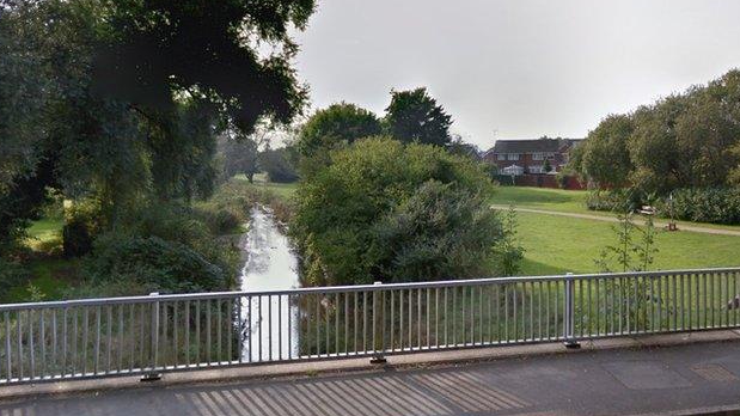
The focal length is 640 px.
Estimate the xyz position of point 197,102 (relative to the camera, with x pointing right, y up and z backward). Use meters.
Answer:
(-5.37, 3.37, -21.15)

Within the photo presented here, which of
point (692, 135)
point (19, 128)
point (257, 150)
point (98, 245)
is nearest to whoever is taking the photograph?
point (19, 128)

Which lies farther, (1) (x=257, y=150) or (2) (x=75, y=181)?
(1) (x=257, y=150)

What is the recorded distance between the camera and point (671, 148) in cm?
4088

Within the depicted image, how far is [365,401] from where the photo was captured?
20.1ft

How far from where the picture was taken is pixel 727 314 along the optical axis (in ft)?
25.8

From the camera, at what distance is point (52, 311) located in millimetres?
6776

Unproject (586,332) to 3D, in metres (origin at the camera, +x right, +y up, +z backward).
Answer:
(2.66, -1.53, -7.71)

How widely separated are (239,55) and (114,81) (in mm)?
4758

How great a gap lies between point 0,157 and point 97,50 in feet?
13.2

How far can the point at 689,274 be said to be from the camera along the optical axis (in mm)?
7653

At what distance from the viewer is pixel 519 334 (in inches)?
299

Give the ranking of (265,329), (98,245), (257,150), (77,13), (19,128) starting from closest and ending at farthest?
(265,329) → (19,128) → (77,13) → (98,245) → (257,150)

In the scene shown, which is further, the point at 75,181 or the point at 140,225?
the point at 140,225

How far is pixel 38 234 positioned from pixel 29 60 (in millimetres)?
15305

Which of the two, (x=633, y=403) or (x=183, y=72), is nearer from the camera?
(x=633, y=403)

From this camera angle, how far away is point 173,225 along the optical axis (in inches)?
803

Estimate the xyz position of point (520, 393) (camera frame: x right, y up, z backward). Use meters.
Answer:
(1.46, -1.79, -6.14)

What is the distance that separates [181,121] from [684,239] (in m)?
21.1

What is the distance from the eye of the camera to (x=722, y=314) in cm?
784

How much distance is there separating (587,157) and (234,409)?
152 feet

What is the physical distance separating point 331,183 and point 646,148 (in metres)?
30.2

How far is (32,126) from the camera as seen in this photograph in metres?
13.3
